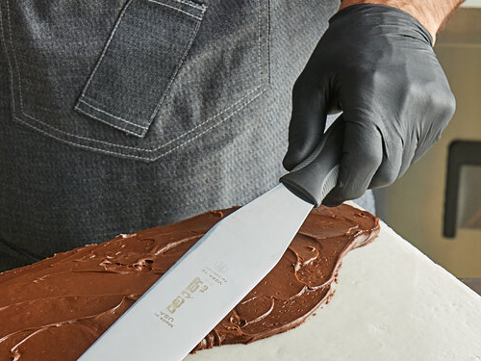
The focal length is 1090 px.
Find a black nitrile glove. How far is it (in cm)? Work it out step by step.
Position in the image: (371, 96)
Edge pixels: (342, 200), (394, 8)
Size in pixels = √((394 - 342)² + (200 - 8)²) = 199 px
Actual size ≈ 14.3 cm
Depth = focal length · actual size / size in pixels = 1090 · 14.3 / 199 = 78.3 cm
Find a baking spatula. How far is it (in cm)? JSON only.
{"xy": [167, 321], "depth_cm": 67.3}
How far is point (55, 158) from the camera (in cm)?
86.8
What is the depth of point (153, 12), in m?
0.851
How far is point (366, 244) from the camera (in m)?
0.785
